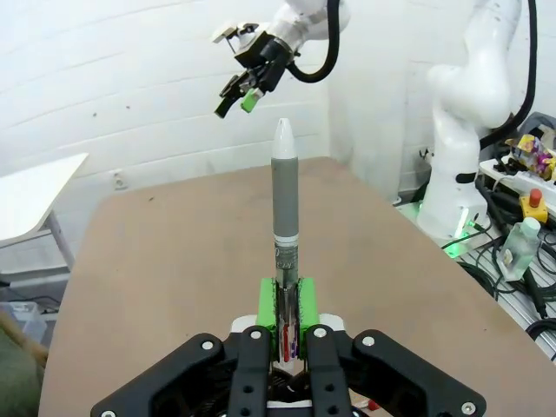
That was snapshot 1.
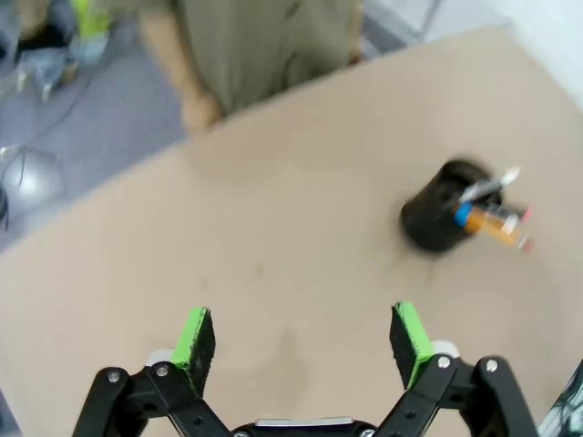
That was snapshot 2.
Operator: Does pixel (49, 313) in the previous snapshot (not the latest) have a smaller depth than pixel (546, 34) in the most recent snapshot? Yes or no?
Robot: no
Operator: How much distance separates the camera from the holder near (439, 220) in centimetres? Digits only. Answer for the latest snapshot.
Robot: 30.1
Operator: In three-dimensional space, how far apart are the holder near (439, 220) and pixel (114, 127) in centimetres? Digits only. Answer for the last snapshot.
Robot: 154.8
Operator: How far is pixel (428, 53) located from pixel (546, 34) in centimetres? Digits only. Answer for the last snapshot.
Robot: 132.6
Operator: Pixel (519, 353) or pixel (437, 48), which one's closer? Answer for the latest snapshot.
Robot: pixel (519, 353)
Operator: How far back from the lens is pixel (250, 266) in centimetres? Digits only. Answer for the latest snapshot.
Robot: 33.7
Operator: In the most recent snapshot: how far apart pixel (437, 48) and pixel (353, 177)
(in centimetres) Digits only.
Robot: 35.3
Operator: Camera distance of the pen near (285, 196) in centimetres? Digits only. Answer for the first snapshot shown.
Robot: 12.2
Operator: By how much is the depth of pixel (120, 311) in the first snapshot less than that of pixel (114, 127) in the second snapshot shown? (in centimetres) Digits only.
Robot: 102.3
